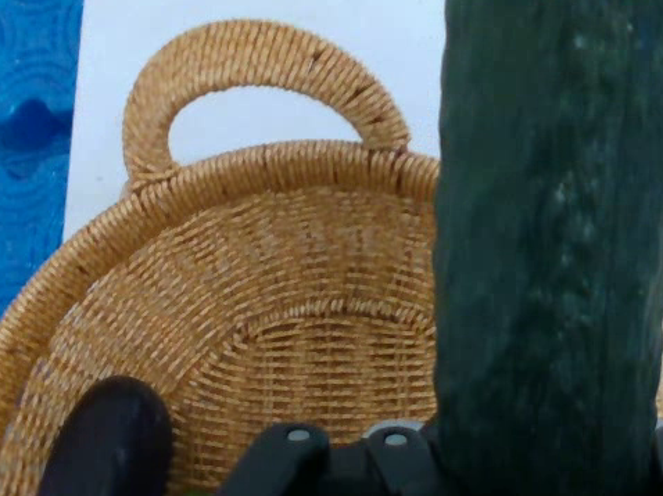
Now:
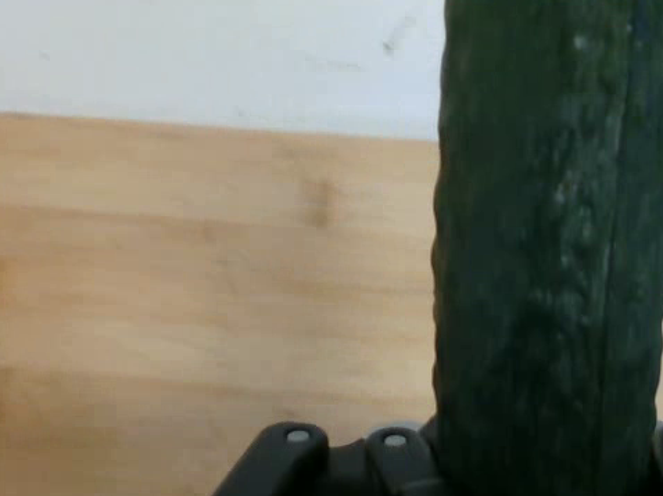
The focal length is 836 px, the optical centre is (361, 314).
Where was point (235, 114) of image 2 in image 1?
out of view
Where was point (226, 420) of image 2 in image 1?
out of view
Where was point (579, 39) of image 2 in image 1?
moved
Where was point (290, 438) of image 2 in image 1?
on the gripper
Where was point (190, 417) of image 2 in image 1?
out of view
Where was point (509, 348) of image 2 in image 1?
moved
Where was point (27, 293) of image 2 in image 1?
hidden
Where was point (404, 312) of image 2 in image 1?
out of view
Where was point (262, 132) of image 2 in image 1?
out of view
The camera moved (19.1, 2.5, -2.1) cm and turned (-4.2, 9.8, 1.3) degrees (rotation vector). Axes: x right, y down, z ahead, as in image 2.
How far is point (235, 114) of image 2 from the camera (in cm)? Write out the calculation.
Same point in image 1: out of view, so can't triangulate
Depth by eye ≈ 37.9 cm
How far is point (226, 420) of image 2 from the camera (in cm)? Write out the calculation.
Same point in image 1: out of view, so can't triangulate
Depth by eye ≈ 34.5 cm
